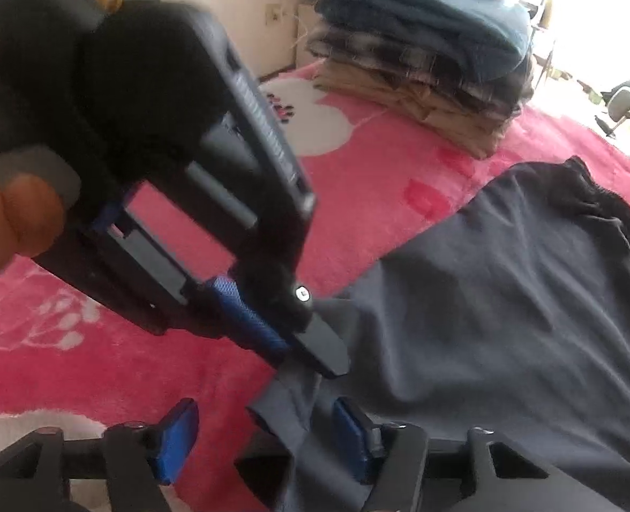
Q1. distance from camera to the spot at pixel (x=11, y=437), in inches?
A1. I'd estimate 6.3 in.

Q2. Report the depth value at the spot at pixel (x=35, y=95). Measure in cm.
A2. It's roughly 9.8 cm from the lens.

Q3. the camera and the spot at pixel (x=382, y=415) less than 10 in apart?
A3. Yes.

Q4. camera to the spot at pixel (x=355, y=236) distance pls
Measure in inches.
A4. Roughly 10.8 in.

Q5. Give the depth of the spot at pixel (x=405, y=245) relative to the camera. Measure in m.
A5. It's roughly 0.272 m from the lens.

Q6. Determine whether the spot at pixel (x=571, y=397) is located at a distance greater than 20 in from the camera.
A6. No.

